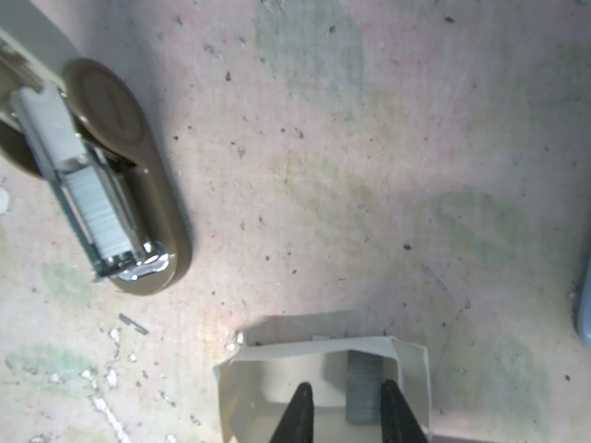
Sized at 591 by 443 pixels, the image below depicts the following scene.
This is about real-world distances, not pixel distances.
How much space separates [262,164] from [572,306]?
118mm

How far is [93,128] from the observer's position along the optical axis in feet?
0.291

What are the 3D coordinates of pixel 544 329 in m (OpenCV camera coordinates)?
(0.088, 0.036, 0.088)

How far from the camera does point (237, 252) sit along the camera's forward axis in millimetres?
108

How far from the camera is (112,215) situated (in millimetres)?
96

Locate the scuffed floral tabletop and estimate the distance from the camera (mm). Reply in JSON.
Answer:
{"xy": [326, 143], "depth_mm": 98}

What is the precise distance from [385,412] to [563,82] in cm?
11.2

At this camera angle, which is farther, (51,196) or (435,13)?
(51,196)

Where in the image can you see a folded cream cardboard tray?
(237, 390)

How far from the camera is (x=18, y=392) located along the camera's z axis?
0.130 m

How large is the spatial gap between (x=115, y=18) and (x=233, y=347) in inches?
4.43

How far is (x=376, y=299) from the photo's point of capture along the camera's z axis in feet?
0.324

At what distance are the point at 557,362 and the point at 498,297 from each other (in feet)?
0.105

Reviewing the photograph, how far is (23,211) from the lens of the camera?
122 millimetres

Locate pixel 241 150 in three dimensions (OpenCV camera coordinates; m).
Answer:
(-0.017, -0.023, 0.104)

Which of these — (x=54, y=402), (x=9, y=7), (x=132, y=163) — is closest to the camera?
(x=9, y=7)

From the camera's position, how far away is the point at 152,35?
0.107 meters

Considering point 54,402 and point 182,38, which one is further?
point 54,402

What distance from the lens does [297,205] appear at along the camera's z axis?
0.102m
